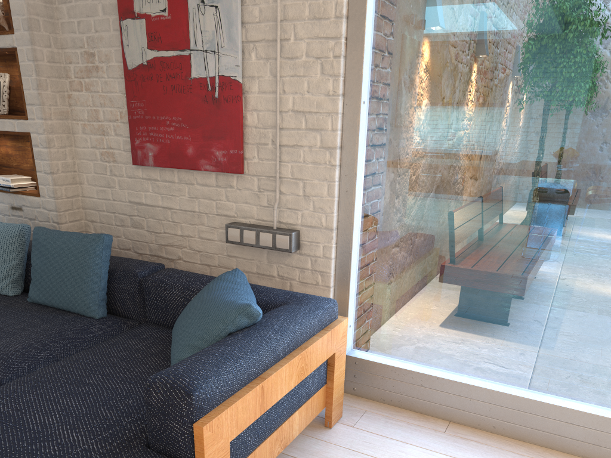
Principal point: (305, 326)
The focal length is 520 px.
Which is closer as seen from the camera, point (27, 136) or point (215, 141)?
point (215, 141)

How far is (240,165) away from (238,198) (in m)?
0.17

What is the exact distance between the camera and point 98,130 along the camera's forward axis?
302 centimetres

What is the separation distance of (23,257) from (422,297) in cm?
219

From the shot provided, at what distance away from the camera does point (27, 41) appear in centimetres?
282

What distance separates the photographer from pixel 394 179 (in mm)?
2396

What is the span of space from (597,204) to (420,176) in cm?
72

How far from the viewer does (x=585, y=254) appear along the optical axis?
2.13m

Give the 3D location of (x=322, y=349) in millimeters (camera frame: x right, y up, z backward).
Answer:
(72, -101, -2208)

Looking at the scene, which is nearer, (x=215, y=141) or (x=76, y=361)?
(x=76, y=361)

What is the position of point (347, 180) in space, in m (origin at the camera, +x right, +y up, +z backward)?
(0.20, 0.68, -2.44)

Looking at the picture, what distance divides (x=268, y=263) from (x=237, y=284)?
493 millimetres

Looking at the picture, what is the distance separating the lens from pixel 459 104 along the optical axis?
2.17 m

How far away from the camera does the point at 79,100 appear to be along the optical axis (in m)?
3.01

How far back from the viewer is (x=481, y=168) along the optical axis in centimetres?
221

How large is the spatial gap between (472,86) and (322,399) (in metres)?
1.49

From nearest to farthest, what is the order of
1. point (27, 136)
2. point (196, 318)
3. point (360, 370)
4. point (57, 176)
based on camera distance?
point (196, 318)
point (360, 370)
point (57, 176)
point (27, 136)

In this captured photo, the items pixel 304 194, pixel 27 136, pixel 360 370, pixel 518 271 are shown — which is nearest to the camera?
pixel 518 271

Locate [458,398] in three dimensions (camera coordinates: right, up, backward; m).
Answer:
(0.74, -0.35, -2.53)

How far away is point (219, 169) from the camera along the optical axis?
2673mm

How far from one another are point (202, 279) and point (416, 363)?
1.15m

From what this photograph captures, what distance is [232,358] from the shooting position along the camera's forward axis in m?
1.73

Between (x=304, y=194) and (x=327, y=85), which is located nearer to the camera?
(x=327, y=85)
